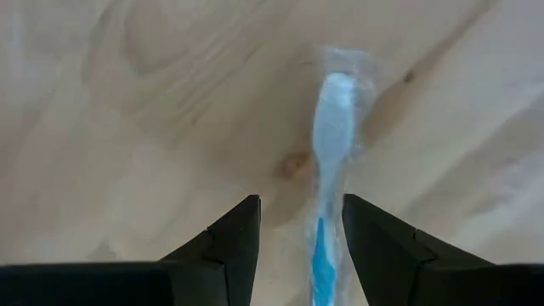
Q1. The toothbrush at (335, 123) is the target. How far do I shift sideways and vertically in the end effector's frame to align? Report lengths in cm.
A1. right 1.4 centimetres, up 3.0 centimetres

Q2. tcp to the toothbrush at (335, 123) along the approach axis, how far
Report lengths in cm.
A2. 1.2 centimetres

